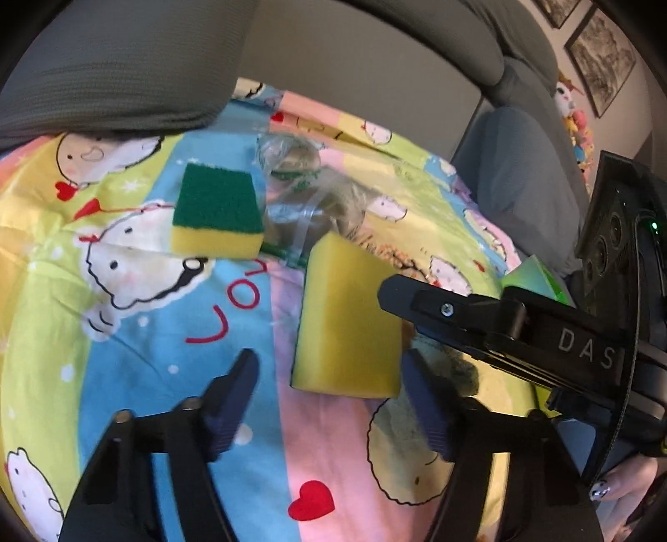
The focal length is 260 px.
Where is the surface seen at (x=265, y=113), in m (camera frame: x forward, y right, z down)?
(0.415, -0.129, -0.339)

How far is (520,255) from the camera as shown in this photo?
0.59 meters

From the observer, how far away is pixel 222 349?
5.54 inches

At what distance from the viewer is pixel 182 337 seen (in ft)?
0.44

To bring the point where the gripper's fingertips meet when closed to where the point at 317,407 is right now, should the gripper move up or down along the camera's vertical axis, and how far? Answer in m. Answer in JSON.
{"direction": "down", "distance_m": 0.039}

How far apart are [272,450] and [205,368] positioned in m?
0.06

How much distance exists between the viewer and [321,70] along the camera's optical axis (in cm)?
38.5

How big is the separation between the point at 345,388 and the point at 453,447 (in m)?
0.07

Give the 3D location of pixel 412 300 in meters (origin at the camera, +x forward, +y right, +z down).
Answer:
(0.108, 0.035, 0.007)

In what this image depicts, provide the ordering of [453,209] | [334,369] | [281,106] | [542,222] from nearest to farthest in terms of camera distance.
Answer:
[334,369]
[281,106]
[453,209]
[542,222]

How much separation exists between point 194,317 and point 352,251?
0.354 feet

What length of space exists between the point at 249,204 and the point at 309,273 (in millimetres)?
75

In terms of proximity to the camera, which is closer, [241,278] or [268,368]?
[268,368]

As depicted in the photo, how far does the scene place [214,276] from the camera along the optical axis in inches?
6.50

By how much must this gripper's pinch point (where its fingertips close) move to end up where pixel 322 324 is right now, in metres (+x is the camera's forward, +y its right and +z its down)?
(0.000, -0.004, -0.014)

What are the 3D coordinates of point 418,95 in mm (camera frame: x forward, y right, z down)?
(459, 206, -446)

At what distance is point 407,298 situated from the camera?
0.364 ft

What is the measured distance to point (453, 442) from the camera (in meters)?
0.07

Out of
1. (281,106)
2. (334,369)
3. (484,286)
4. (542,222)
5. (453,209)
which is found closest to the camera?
(334,369)

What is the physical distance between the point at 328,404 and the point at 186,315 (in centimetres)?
10.4

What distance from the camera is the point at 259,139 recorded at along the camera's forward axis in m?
0.25

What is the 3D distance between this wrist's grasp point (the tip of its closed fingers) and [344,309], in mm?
24

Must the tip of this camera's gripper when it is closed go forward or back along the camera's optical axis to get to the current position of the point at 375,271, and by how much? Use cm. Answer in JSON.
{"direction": "forward", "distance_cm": 3.2}

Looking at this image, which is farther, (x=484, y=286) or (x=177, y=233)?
(x=484, y=286)

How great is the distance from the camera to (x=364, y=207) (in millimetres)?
196

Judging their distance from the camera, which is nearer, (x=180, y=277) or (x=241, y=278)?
(x=180, y=277)

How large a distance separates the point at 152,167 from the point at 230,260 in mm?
164
